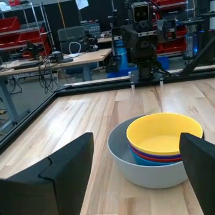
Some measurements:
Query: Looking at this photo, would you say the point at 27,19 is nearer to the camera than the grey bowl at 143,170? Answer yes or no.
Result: no
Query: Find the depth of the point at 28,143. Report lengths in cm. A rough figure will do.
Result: 48 cm, roughly.
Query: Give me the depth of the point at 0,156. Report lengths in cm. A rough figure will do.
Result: 45 cm from the camera.
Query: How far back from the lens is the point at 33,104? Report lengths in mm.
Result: 3309 mm, roughly.
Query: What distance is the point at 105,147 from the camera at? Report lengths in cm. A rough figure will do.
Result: Estimated at 41 cm.
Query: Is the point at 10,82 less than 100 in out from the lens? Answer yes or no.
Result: no
